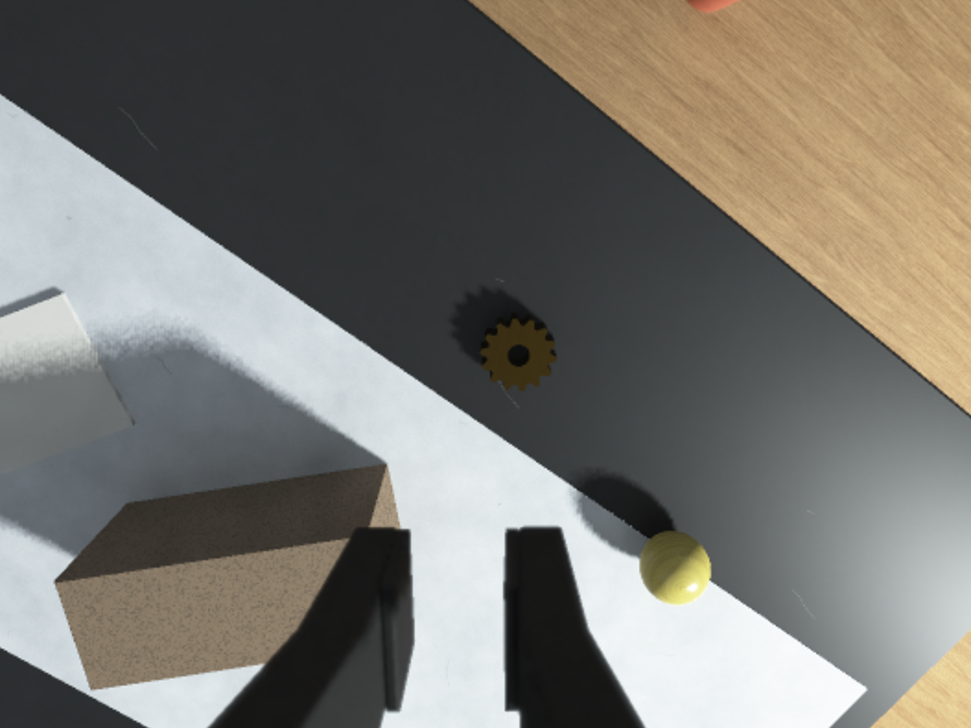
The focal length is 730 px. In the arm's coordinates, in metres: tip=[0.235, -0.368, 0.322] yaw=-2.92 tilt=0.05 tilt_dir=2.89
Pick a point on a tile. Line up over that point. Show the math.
Tile: pixel (32, 384)
Spot straight below the gripper: (478, 247)
Gap right in the picture ≈ -0.259 m
Gap up in the picture ≈ -0.074 m
Picture right, in the arm's axes = (cos(yaw), sin(yaw)) = (cos(-2.92), sin(-2.92)) = (-0.976, -0.220)
Picture up, in the arm's axes = (-sin(yaw), cos(yaw)) = (0.220, -0.976)
Move = gap right × picture right + gap up × picture up = -0.259 × (-0.976, -0.220) + (-0.074) × (0.220, -0.976) = (0.237, 0.129) m
Goal = tip + move = (0.235, -0.368) + (0.237, 0.129) = (0.472, -0.239) m
Length of the move = √(0.237² + 0.129²) = 0.270 m
Lined up before the move (within 0.02 m)? 0.270 ≥ 0.02, so no
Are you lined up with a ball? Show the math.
Ball: pixel (675, 568)
Spot straight below the gripper: (478, 247)
Gap right in the picture ≈ 0.111 m
Gap up in the picture ≈ -0.185 m
Picture right, in the arm's axes = (cos(yaw), sin(yaw)) = (cos(-2.92), sin(-2.92)) = (-0.976, -0.220)
Picture up, in the arm's axes = (-sin(yaw), cos(yaw)) = (0.220, -0.976)
Move = gap right × picture right + gap up × picture up = 0.111 × (-0.976, -0.220) + (-0.185) × (0.220, -0.976) = (-0.149, 0.156) m
Goal = tip + move = (0.235, -0.368) + (-0.149, 0.156) = (0.086, -0.212) m
Length of the move = √((-0.149)² + 0.156²) = 0.216 m
Lined up (within 0.02 m)? 0.216 ≥ 0.02, so no
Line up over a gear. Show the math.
Gear: pixel (524, 365)
Spot straight below the gripper: (478, 247)
Gap right in the picture ≈ 0.025 m
Gap up in the picture ≈ -0.066 m
Picture right, in the arm's axes = (cos(yaw), sin(yaw)) = (cos(-2.92), sin(-2.92)) = (-0.976, -0.220)
Picture up, in the arm's axes = (-sin(yaw), cos(yaw)) = (0.220, -0.976)
Move = gap right × picture right + gap up × picture up = 0.025 × (-0.976, -0.220) + (-0.066) × (0.220, -0.976) = (-0.039, 0.059) m
Goal = tip + move = (0.235, -0.368) + (-0.039, 0.059) = (0.196, -0.309) m
Length of the move = √((-0.039)² + 0.059²) = 0.071 m
Lined up before the move (within 0.02 m)? 0.071 ≥ 0.02, so no
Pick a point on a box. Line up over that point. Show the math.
Box: pixel (212, 574)
Spot straight below the gripper: (478, 247)
Gap right in the picture ≈ -0.137 m
Gap up in the picture ≈ -0.150 m
Picture right, in the arm's axes = (cos(yaw), sin(yaw)) = (cos(-2.92), sin(-2.92)) = (-0.976, -0.220)
Picture up, in the arm's axes = (-sin(yaw), cos(yaw)) = (0.220, -0.976)
Move = gap right × picture right + gap up × picture up = -0.137 × (-0.976, -0.220) + (-0.150) × (0.220, -0.976) = (0.101, 0.177) m
Goal = tip + move = (0.235, -0.368) + (0.101, 0.177) = (0.336, -0.191) m
Length of the move = √(0.101² + 0.177²) = 0.204 m
Lined up before the move (within 0.02 m)? 0.204 ≥ 0.02, so no
